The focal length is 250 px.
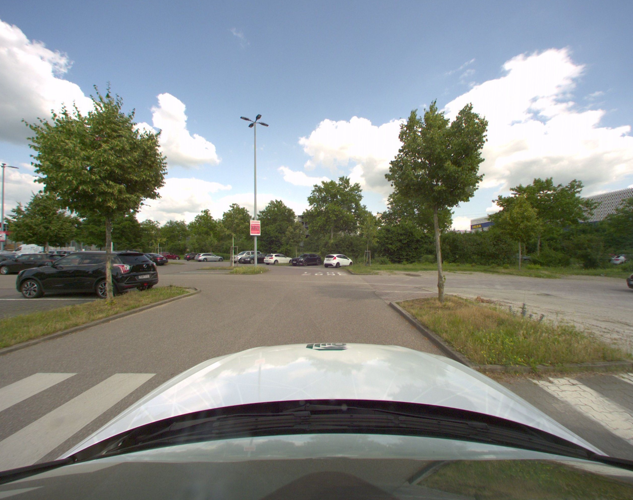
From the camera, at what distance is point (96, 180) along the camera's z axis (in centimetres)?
560

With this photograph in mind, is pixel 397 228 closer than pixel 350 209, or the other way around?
pixel 397 228

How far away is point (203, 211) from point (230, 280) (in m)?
67.3

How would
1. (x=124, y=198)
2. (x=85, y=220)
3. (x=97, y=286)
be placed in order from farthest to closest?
(x=85, y=220), (x=97, y=286), (x=124, y=198)

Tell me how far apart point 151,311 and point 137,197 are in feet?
9.63

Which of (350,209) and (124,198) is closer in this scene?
(124,198)

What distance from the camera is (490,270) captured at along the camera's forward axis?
1950cm

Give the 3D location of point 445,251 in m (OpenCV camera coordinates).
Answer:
(14.65, 0.22, 27.39)

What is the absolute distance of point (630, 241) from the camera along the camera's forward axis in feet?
147

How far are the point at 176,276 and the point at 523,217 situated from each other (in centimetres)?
2485

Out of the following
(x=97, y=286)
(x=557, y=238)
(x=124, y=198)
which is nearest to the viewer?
(x=124, y=198)

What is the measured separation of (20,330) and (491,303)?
10379 millimetres

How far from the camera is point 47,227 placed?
2059 cm

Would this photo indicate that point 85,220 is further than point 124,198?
Yes

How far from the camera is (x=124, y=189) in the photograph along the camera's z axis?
6083 millimetres

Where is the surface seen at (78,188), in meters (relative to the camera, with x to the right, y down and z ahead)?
(-5.18, -1.33, 5.49)

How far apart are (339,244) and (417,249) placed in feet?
36.9

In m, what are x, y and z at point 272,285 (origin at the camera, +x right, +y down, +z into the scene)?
(-1.93, 1.57, 10.94)

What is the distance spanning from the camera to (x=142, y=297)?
7687 millimetres

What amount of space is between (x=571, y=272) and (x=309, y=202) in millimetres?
36373

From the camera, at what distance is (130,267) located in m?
8.67

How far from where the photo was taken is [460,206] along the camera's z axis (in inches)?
261

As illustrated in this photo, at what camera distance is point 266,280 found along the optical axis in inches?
500
